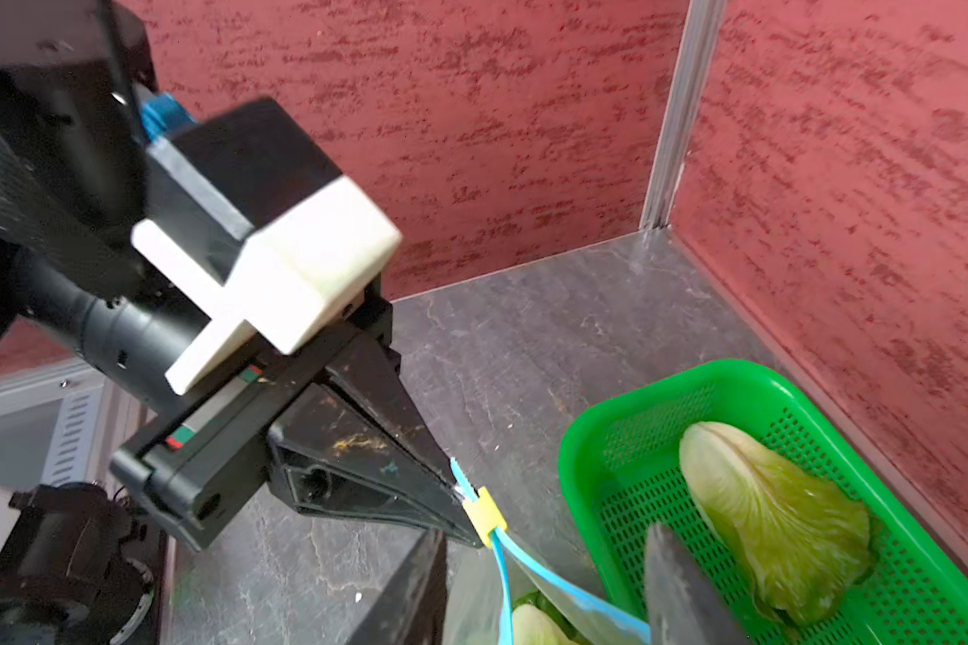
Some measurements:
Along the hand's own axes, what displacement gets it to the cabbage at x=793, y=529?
right: 8.3 inches, down: 10.1 inches, forward: 8.3 inches
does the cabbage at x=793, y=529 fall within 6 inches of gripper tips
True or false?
false
